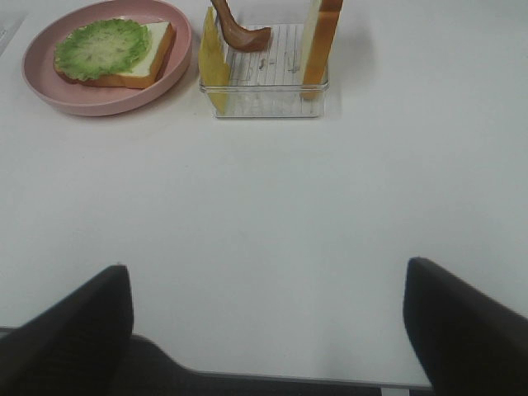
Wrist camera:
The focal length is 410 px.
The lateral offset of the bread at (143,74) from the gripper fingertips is 13 centimeters left.
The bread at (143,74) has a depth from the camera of 47 centimeters.
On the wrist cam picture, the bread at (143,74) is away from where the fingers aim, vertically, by 2 centimeters up.
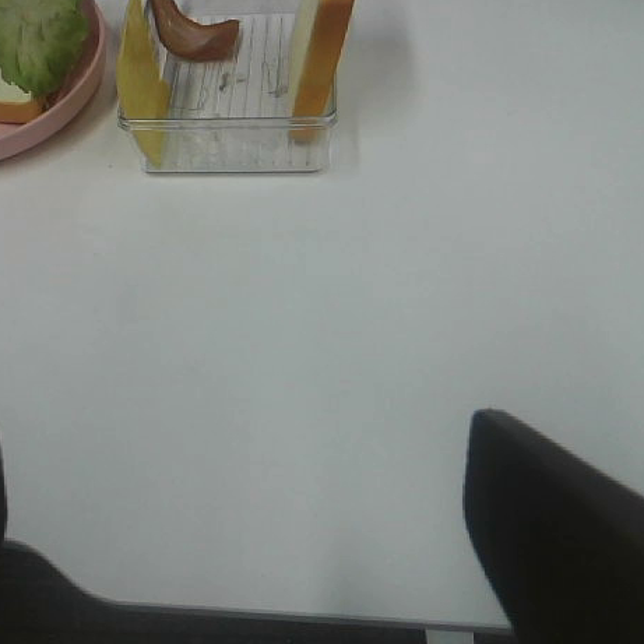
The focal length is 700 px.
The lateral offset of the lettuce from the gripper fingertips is 12 centimeters left.
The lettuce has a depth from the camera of 46 centimeters.
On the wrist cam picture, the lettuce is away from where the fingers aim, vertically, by 6 centimeters up.
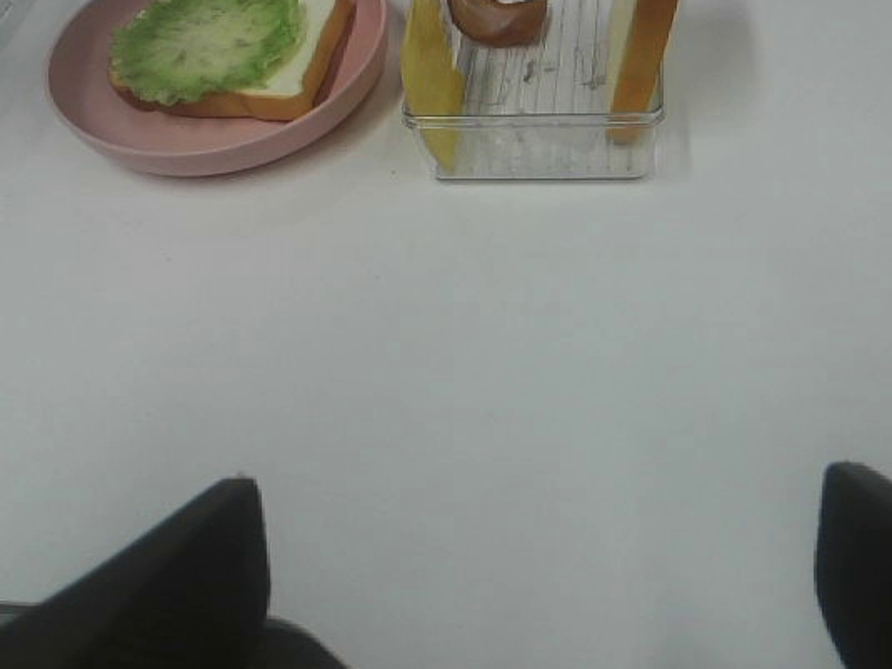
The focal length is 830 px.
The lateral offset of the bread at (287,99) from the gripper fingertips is 13 centimeters left.
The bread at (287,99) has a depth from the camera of 47 centimeters.
